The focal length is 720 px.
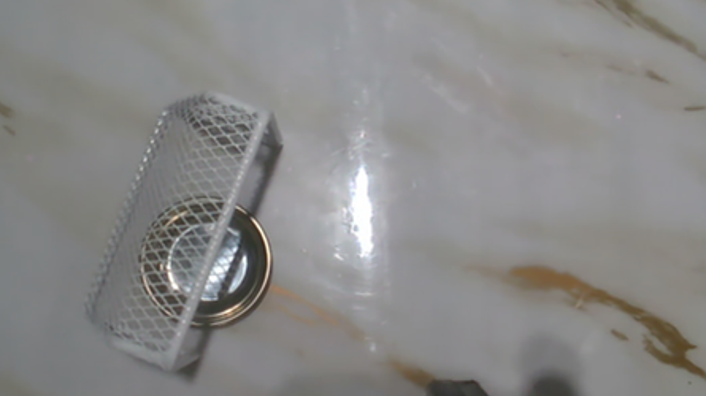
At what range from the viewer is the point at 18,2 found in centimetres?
36.1

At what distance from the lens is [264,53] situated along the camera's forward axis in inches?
14.23

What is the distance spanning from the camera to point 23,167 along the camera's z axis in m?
0.348

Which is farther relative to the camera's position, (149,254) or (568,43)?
(568,43)

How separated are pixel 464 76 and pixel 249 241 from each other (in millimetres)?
134

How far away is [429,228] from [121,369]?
0.532ft

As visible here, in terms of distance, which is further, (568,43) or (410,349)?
(568,43)

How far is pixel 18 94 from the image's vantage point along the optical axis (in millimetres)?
354

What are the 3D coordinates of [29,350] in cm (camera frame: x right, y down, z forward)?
(-15.4, 7.3, 33.5)

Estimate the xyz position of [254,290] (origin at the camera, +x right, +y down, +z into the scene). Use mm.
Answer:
(-47, 44, 340)

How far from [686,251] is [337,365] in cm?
17.8

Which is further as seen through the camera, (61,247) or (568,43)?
(568,43)

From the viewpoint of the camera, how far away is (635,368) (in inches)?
13.54

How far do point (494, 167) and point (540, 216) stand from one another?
0.033 meters

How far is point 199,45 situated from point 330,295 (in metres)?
0.141

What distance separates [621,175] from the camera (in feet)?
1.174

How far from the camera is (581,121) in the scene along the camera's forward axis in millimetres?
361

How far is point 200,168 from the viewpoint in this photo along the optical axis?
1.145 ft

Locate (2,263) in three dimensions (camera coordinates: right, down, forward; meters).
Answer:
(-0.169, 0.032, 0.341)

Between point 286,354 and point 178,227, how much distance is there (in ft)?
0.261

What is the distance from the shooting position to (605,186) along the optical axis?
357 mm
